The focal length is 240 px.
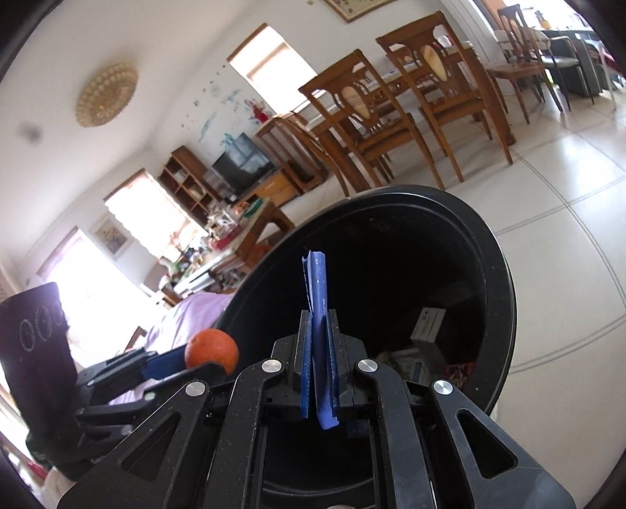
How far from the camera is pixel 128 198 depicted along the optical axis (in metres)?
3.37

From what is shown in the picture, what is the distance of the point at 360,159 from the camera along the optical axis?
1473 millimetres

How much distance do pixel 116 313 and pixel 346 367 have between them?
4.08 m

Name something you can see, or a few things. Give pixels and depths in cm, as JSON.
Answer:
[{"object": "bin", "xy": [493, 274], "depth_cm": 11.0}, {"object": "flat blue wrapper", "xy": [318, 289], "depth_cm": 12.1}, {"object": "mandarin", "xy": [211, 350], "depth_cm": 15.6}]

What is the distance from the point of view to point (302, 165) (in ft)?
10.91

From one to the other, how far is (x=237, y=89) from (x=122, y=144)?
2242 millimetres

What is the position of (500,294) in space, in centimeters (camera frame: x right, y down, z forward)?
(9.8, 1.7, 9.9)

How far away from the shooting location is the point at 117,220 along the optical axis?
3.14 metres

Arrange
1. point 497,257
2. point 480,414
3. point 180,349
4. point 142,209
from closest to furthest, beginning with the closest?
point 480,414, point 497,257, point 180,349, point 142,209

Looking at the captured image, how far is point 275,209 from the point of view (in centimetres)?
239.4

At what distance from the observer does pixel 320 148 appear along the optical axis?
1.96m

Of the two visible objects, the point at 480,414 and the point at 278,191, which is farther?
the point at 278,191

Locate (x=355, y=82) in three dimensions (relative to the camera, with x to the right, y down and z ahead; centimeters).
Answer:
(23.7, -100.6, 107.4)

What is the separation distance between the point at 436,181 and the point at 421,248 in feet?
4.83

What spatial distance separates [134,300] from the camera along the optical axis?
3.05 m

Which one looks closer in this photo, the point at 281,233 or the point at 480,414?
the point at 480,414

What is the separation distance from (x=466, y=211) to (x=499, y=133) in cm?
161.6

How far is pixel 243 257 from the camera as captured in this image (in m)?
1.90
